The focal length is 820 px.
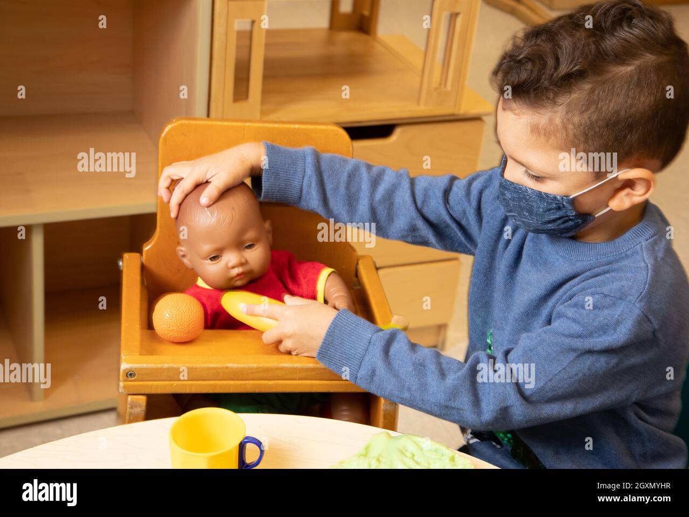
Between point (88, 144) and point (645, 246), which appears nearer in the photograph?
point (645, 246)

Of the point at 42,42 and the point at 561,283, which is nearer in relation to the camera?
the point at 561,283

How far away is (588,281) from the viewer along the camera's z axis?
1056mm

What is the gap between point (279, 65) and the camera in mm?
2014

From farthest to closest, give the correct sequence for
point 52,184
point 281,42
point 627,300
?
point 281,42 → point 52,184 → point 627,300

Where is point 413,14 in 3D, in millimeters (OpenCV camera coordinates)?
(335, -1178, 3976)

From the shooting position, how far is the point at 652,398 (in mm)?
1111

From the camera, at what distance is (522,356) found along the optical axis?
40.2 inches

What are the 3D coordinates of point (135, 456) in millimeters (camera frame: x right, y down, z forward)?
(-222, 210, 874)

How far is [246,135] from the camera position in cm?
129

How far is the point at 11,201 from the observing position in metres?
1.60

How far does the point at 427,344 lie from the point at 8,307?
109 centimetres

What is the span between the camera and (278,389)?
1118 millimetres

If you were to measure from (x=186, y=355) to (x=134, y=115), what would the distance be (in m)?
1.05

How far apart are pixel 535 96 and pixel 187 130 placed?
21.4 inches

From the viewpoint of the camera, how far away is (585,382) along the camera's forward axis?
1013mm

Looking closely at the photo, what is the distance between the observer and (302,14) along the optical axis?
3553 millimetres

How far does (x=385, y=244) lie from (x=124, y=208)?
2.16 ft

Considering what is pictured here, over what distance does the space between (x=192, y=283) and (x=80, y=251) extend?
0.87m

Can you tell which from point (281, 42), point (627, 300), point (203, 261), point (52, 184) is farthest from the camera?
point (281, 42)

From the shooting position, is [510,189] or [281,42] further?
[281,42]

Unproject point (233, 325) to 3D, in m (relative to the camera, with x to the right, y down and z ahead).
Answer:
(-0.18, 0.11, 1.31)

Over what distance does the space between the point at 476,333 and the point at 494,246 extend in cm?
15
